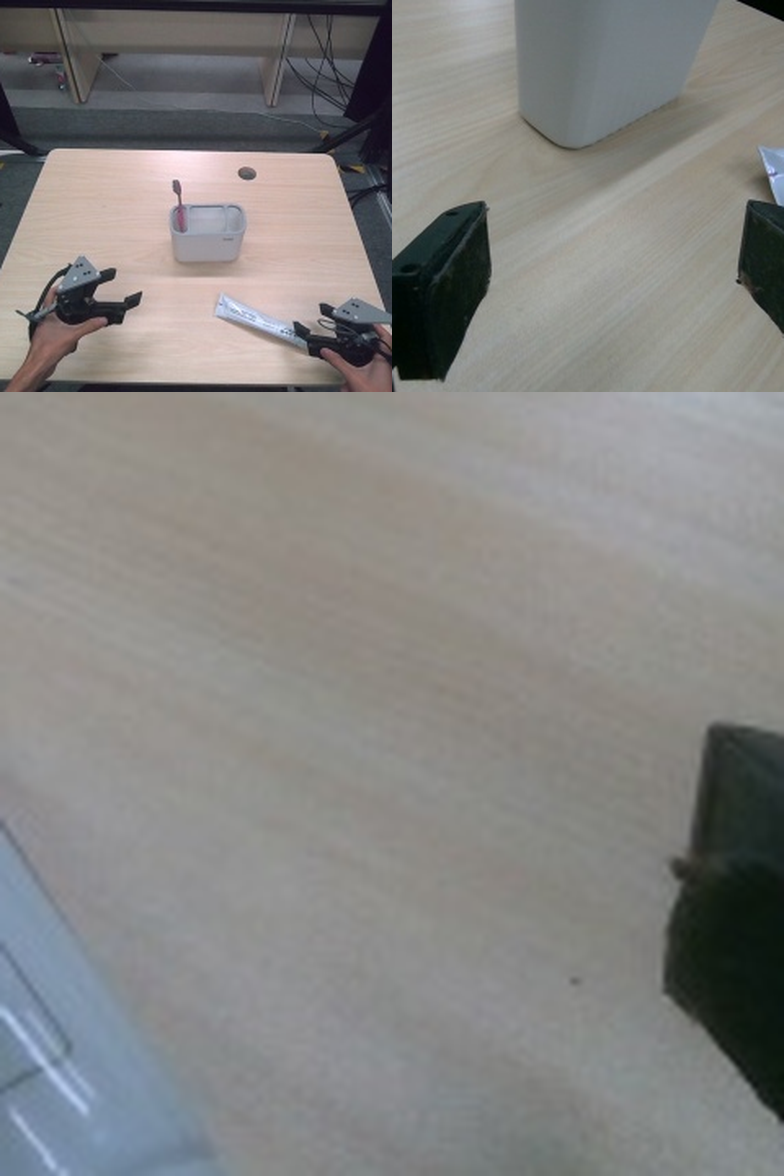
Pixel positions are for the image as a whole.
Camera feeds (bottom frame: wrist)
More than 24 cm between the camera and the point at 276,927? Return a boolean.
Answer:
false
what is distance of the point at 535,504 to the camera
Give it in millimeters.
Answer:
183 mm
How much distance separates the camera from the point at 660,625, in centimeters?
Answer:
17.2 cm
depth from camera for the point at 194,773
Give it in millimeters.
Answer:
154 mm
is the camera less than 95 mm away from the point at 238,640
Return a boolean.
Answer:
false
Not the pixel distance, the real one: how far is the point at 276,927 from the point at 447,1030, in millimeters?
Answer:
23 mm
